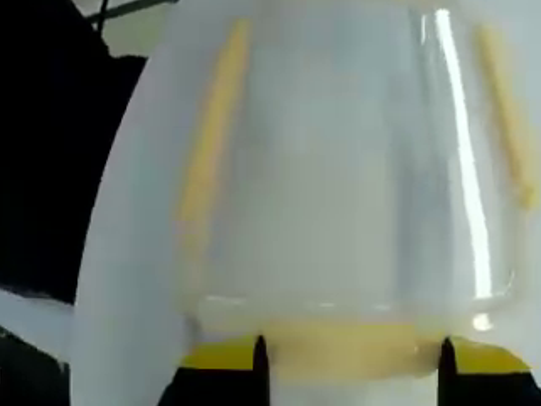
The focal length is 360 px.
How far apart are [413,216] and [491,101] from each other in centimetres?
11.8

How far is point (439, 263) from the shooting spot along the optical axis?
0.624ft

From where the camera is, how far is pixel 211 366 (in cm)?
8.8

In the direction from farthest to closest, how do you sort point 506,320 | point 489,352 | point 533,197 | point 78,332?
point 78,332 → point 533,197 → point 506,320 → point 489,352

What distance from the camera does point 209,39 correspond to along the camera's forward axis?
1.031 ft

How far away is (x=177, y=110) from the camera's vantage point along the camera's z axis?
28.4 centimetres

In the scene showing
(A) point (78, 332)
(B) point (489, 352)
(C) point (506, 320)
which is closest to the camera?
(B) point (489, 352)

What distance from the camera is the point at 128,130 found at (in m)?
0.289

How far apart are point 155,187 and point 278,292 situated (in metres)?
0.120

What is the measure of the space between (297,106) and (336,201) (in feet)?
0.267

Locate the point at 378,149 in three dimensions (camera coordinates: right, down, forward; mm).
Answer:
(71, -36, 227)

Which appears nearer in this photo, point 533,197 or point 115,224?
point 533,197

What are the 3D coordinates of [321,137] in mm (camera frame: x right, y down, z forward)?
(34, -45, 241)

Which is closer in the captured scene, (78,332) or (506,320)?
(506,320)

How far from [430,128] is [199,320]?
20.1 cm

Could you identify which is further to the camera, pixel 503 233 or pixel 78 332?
pixel 78 332

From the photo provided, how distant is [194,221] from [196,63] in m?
0.153

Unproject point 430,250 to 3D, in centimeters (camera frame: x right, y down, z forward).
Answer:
(9.3, 2.9, 19.3)

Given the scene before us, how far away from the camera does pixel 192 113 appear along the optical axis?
0.279 metres

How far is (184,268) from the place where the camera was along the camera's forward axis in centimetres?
22.8

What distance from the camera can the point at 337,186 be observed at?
0.733 feet

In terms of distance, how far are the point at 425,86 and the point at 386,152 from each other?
0.224ft

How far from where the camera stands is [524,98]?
22.1 centimetres
